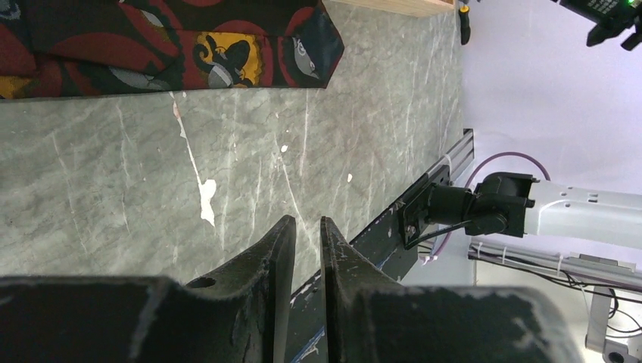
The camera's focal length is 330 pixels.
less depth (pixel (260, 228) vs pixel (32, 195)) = pixel (32, 195)
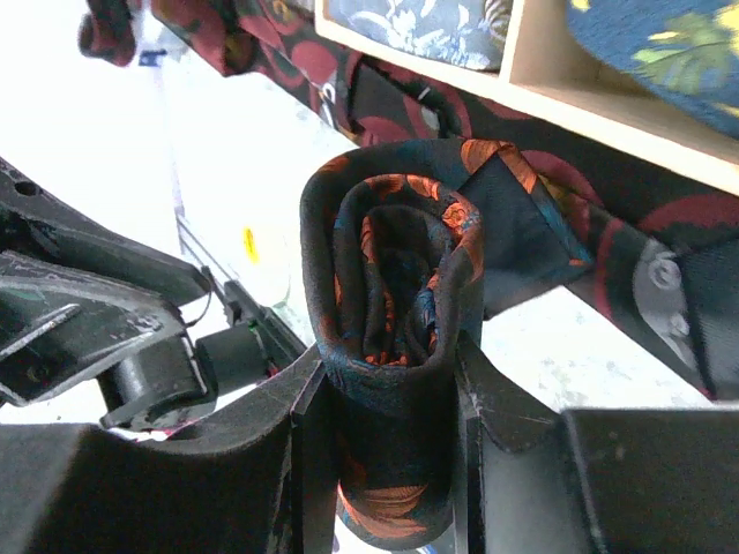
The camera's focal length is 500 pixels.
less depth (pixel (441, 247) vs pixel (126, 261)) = pixel (441, 247)
